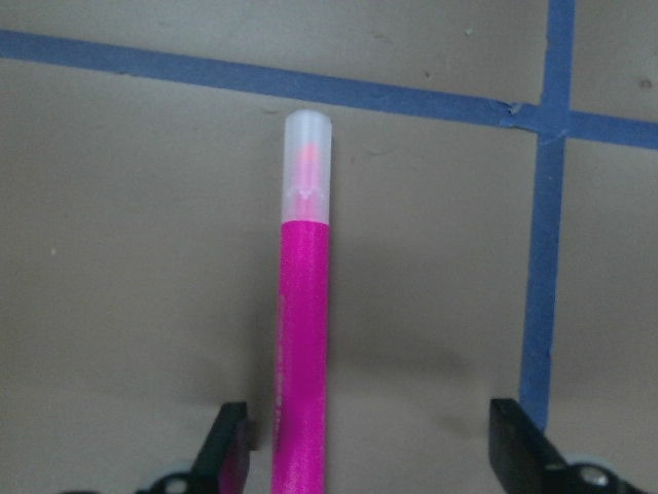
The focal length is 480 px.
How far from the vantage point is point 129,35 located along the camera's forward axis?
6.57 inches

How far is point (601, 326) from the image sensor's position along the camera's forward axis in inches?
6.24

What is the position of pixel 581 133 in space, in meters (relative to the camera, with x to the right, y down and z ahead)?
(0.088, -0.040, 0.167)

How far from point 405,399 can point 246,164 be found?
0.308 ft

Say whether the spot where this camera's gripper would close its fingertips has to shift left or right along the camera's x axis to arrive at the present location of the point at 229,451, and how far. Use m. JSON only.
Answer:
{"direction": "left", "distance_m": 0.038}

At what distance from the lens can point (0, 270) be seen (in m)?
0.155

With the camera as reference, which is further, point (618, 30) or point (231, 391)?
point (618, 30)

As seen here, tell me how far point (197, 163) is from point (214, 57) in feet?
0.126

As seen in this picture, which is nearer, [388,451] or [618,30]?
[388,451]

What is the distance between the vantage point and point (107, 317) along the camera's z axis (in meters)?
0.154

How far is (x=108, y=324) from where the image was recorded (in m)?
0.154

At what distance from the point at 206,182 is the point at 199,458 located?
0.086 m

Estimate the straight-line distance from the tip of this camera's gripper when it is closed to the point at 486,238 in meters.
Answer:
0.073

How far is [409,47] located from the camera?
0.169 metres

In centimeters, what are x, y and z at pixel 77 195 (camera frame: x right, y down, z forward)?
(-8.4, -1.7, 15.9)

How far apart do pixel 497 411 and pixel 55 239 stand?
0.492ft

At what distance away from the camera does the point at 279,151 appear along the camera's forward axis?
0.536ft

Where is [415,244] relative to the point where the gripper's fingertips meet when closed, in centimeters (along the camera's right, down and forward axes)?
(1.7, -5.9, 0.0)

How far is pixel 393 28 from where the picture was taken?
17.0 cm

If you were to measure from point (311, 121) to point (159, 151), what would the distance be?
5.2cm

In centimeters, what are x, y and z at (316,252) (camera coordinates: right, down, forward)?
(-0.5, 0.2, 15.1)

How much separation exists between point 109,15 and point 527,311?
17.6 centimetres

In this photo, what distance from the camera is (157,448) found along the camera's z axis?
150 mm
